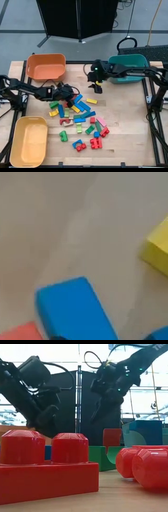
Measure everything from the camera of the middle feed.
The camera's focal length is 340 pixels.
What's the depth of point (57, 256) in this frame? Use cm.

18.4 centimetres

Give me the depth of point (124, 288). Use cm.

18.1 centimetres

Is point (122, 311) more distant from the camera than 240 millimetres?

No

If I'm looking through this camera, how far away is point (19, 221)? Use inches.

7.5 inches

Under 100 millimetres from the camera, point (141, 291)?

No

